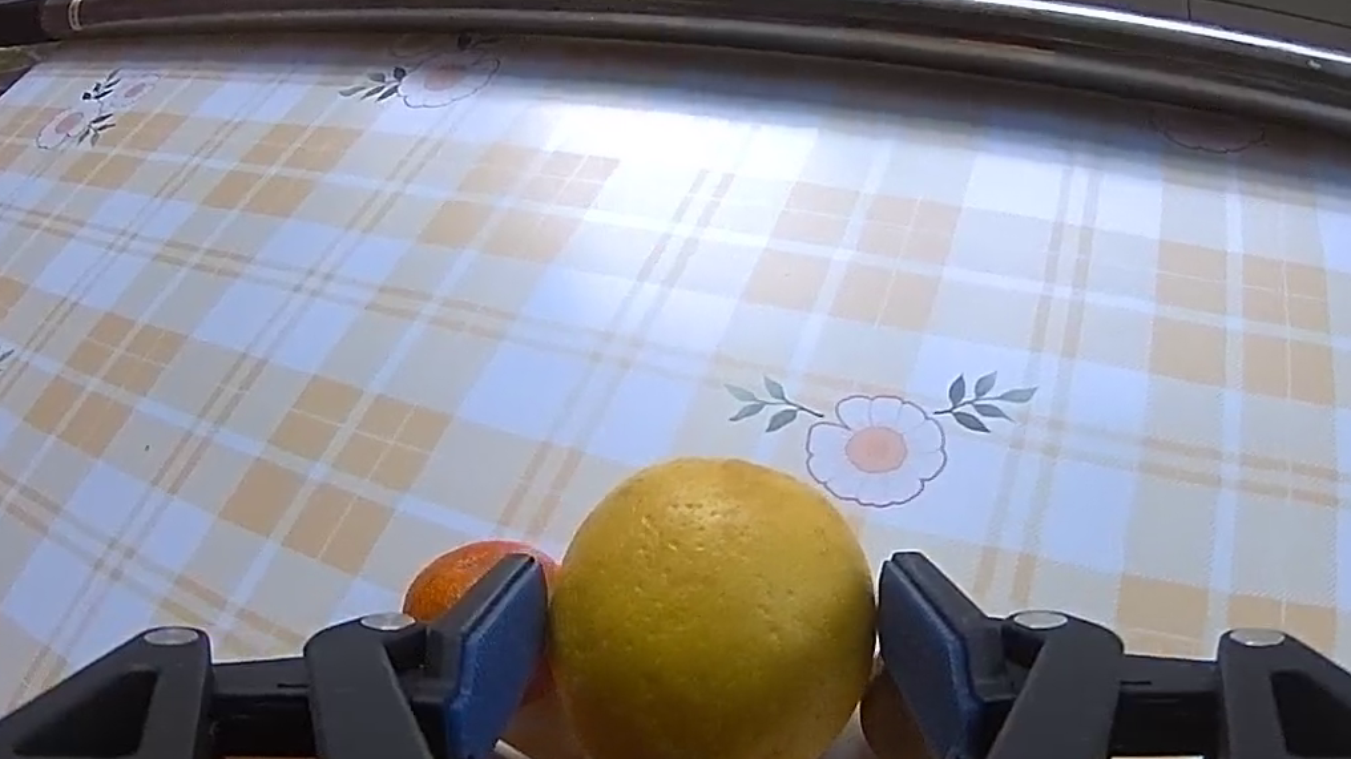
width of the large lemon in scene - 2 in
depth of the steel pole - 12 in
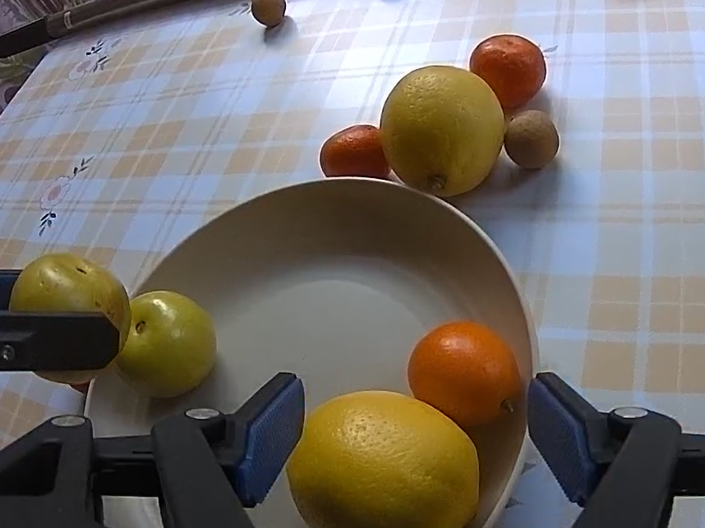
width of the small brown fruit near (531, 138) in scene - 1 in
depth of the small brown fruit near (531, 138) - 10 in
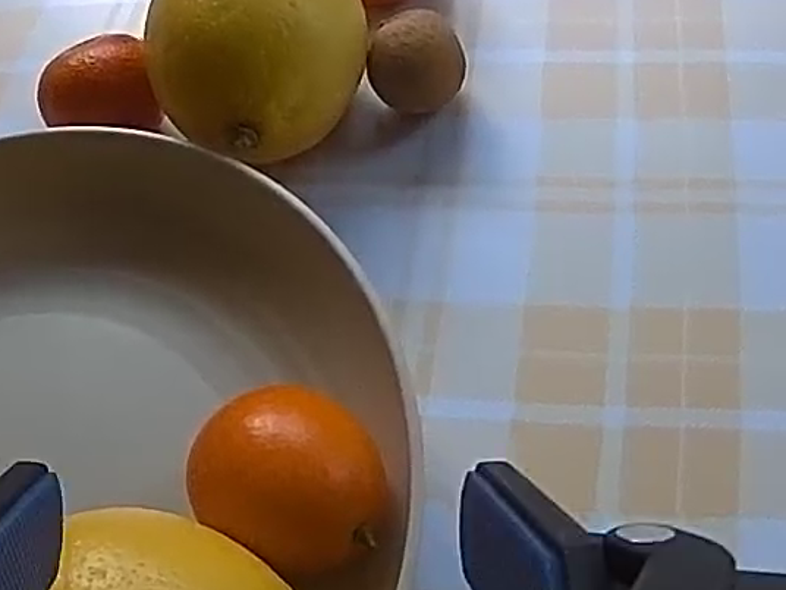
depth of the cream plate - 11 in
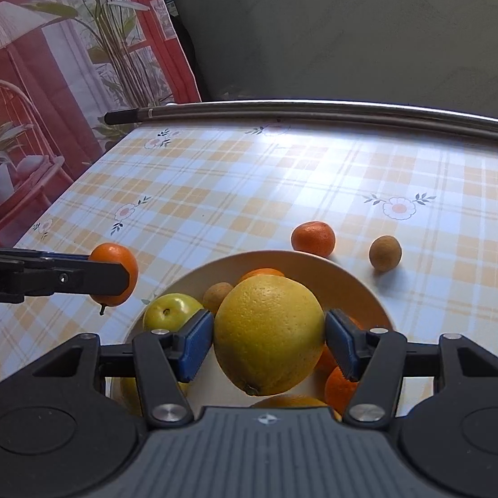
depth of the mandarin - 10 in
